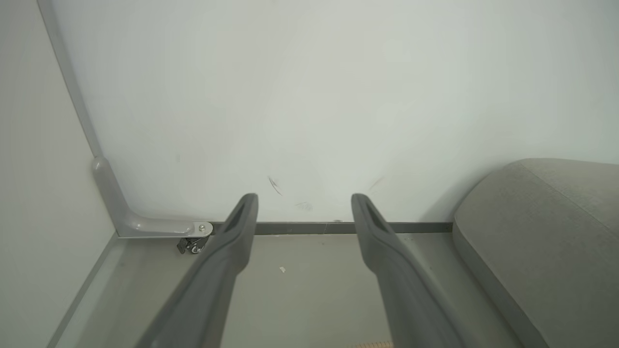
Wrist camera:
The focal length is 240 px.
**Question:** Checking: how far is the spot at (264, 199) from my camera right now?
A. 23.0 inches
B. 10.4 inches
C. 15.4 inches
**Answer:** A

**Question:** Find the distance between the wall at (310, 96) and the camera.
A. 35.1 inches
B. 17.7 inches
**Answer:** B

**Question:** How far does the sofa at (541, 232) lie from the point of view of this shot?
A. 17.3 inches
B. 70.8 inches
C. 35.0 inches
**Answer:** A

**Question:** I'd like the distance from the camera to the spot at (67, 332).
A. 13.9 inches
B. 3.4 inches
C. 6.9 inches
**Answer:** A

